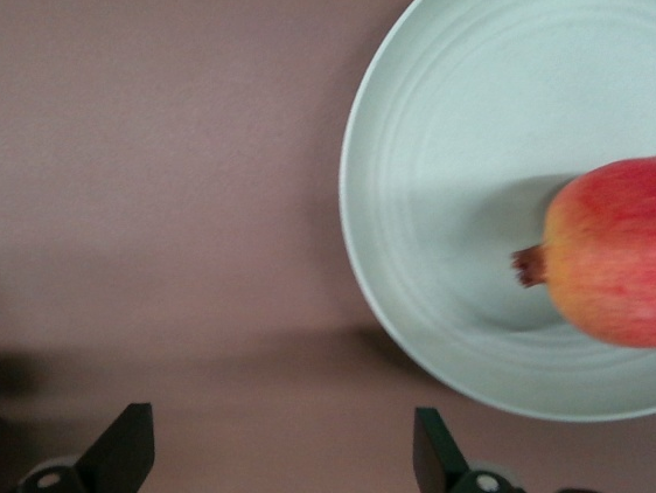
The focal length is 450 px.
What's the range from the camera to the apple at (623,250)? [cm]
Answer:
Estimated at 16.7 cm.
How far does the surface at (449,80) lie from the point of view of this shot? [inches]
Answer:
It's roughly 8.6 in from the lens.
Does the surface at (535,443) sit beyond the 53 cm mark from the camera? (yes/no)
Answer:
No.
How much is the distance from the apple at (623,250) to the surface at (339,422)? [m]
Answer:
Estimated: 0.170 m.
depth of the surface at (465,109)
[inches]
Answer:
8.7 in, roughly.
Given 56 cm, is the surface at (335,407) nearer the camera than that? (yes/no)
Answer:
Yes.
